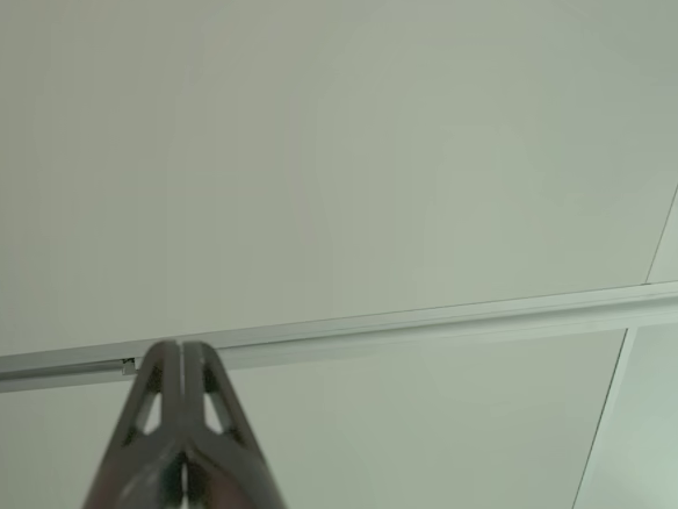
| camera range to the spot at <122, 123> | 25.2 inches. |
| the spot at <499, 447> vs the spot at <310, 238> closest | The spot at <310, 238>. |
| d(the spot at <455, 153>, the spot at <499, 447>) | 21.2 inches. |
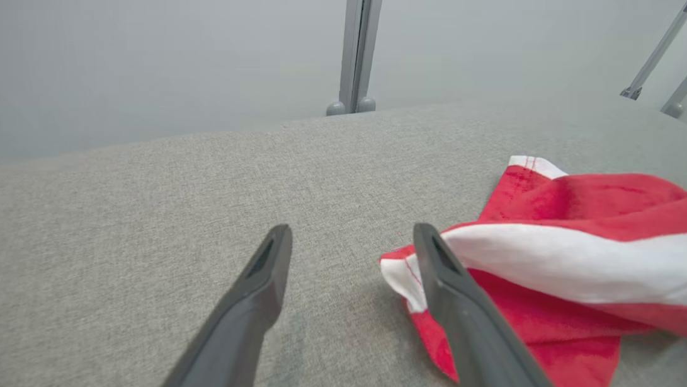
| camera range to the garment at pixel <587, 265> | 4.2 inches. |
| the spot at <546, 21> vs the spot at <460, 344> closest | The spot at <460, 344>. |
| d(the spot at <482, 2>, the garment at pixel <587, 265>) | 26.7 inches. |
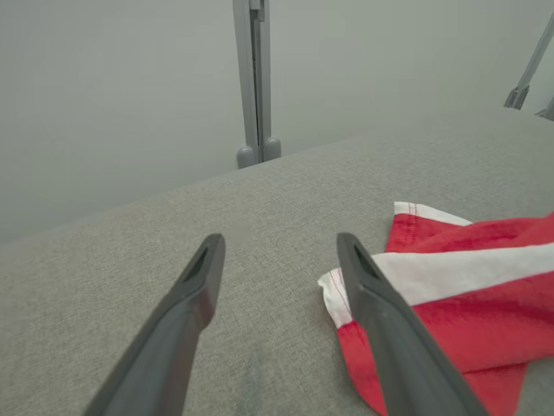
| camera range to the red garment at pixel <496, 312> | 5.5 inches. |
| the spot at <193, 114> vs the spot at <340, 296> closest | The spot at <340, 296>. |
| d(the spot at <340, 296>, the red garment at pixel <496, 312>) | 3.2 inches. |
